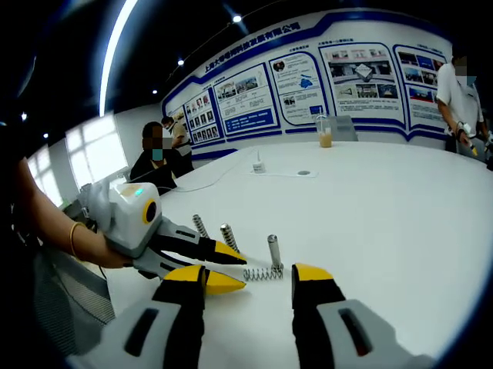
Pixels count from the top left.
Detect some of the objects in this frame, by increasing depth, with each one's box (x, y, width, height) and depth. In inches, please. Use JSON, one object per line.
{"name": "metal spring", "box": [243, 264, 40, 17], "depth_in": 7.6}
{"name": "metal spring", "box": [220, 224, 20, 29], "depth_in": 8.9}
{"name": "metal spring", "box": [193, 214, 17, 24], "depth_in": 10.7}
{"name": "small white bottle", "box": [253, 151, 13, 23], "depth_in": 23.0}
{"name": "gray chair", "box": [329, 115, 30, 26], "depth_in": 55.9}

